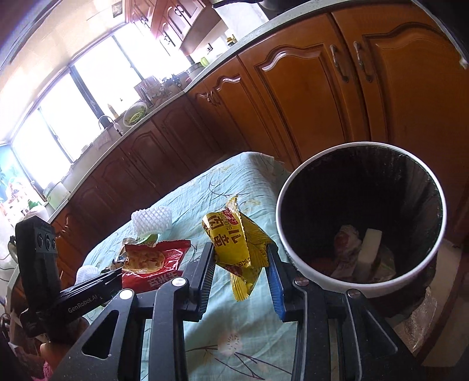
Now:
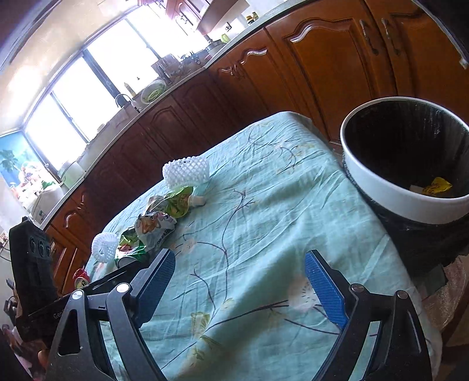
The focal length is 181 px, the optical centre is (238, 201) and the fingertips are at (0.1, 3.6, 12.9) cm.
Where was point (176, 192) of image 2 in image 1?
[143, 239]
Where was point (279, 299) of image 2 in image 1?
[212, 343]
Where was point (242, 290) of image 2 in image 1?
[185, 334]
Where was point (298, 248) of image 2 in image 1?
[225, 309]
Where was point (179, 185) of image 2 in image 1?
[145, 233]
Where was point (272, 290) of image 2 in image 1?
[207, 335]
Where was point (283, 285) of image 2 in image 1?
[215, 333]
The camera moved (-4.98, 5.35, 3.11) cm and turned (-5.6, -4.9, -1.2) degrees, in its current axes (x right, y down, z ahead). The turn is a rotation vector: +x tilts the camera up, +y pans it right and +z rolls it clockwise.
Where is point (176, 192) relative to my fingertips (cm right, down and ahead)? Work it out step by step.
Same point in image 1: (143, 239)
Lens distortion: too large to triangulate
Estimated depth ≈ 31.0 cm
Right of the camera ≈ -11.0 cm
Down from the camera ≈ -1.5 cm
From the fingertips = (right, down, depth) - fingertips = (-11.0, -1.5, 31.0) - (0.1, 3.6, 12.9) = (-11.1, -5.1, 18.1) cm
Between the fingers? no
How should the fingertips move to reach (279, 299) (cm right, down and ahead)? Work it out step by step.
Same point in image 1: (212, 343)
Lens distortion: too large to triangulate
Estimated depth ≈ 12.6 cm
Right of the camera ≈ 3.3 cm
Down from the camera ≈ 7.8 cm
From the fingertips = (right, down, depth) - fingertips = (3.3, 7.8, 12.6) - (0.1, 3.6, 12.9) = (3.2, 4.2, -0.3) cm
Between the fingers? no
